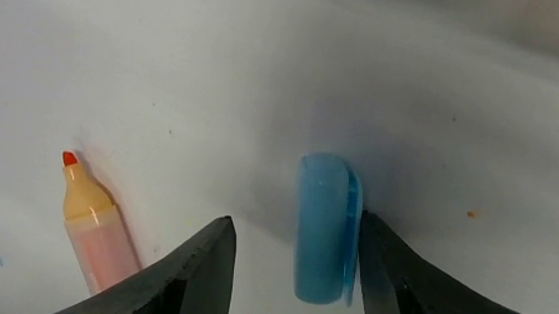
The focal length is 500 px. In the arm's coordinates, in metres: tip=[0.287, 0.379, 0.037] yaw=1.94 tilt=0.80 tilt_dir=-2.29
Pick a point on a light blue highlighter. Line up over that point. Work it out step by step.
Light blue highlighter: pixel (329, 187)
Going straight down, the gripper lands at: (296, 226)
Error right in the image ~ 0.012 m
Error up in the image ~ 0.014 m
Image right, in the arm's axes = (cos(yaw), sin(yaw)) = (cos(1.94), sin(1.94)) = (-0.361, 0.933)
Image up, in the arm's axes = (-sin(yaw), cos(yaw)) = (-0.933, -0.361)
Move = error right * image right + error up * image up = 0.012 * (-0.361, 0.933) + 0.014 * (-0.933, -0.361) = (-0.017, 0.006) m
Goal = tip + move = (0.287, 0.379) + (-0.017, 0.006) = (0.270, 0.385) m
Length of the move = sqrt((-0.017)**2 + 0.006**2) = 0.018 m
Lined up already (within 0.02 m)? 0.018 < 0.02, so yes
